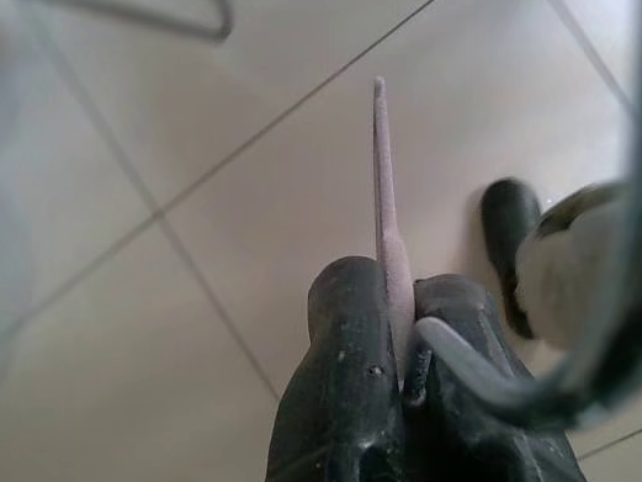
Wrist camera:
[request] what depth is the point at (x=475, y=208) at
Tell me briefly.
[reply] Maybe 55.5 centimeters.
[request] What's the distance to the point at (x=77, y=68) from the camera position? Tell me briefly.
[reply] Close to 71.4 centimeters.
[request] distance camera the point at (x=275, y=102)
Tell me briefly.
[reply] The camera is 60.4 centimeters from the point at (x=275, y=102).
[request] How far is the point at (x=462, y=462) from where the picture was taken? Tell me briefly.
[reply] Maybe 6.3 centimeters.
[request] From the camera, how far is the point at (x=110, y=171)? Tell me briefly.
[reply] Roughly 70.9 centimeters from the viewpoint.
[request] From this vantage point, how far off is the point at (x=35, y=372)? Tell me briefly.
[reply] Approximately 82.7 centimeters.
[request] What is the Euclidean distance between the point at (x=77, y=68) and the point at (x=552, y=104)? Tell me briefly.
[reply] It's about 62.5 centimeters.
